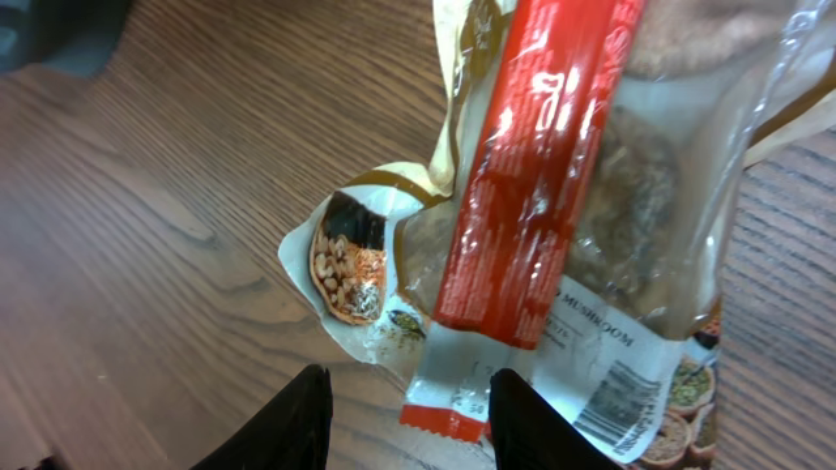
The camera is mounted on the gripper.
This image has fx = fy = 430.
Is the glossy red wrapper strip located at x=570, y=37 lost if only the right half of the frame is kept?
Answer:
No
If this photo were flipped upside down, would the packet located at x=622, y=363 appear below the glossy red wrapper strip?
Answer:
No
Turning the photo 90 degrees so its right edge becomes the bottom, would the packet located at x=622, y=363 be above or below the gripper?
Answer:
Below
